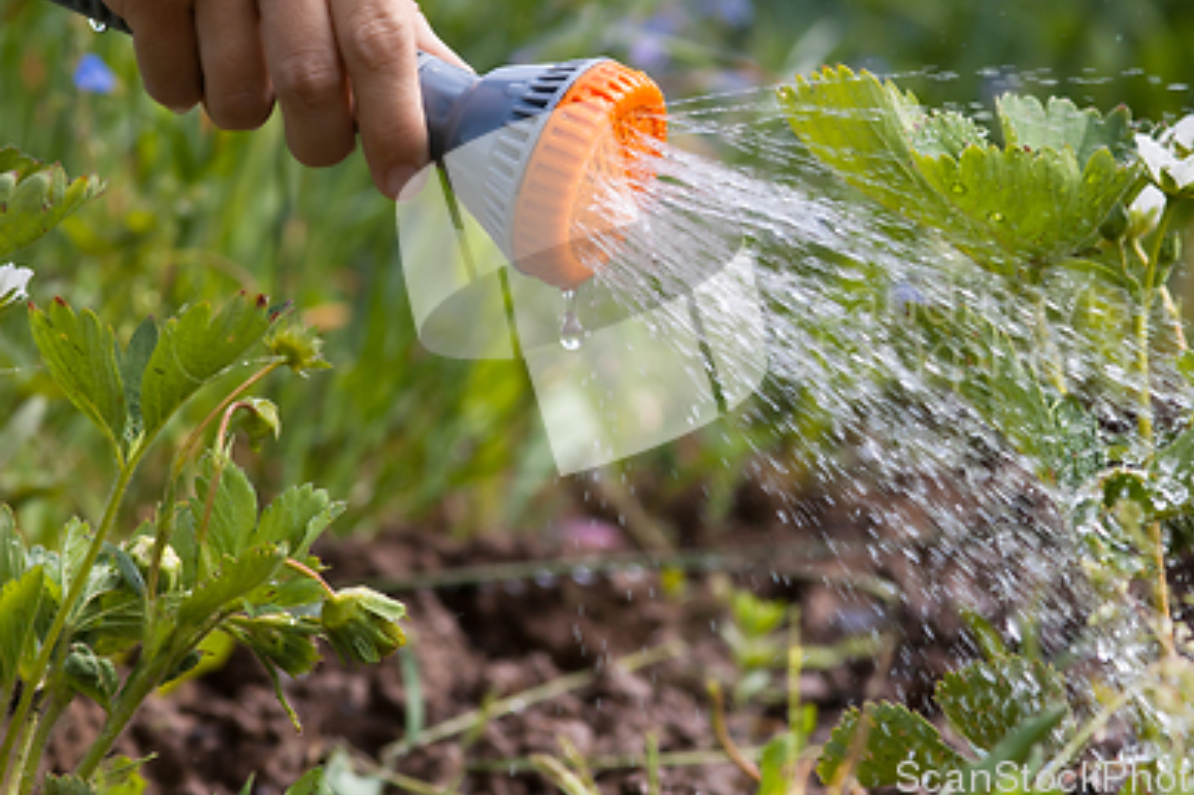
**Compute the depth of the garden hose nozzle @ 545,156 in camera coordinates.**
0.51 m

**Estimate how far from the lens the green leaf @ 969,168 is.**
0.49 m

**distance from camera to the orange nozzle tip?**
0.52 m

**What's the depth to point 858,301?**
0.57 m

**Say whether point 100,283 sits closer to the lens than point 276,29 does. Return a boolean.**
false

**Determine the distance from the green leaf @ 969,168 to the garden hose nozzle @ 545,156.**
0.10 m

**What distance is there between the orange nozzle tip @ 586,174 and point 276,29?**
0.08 m

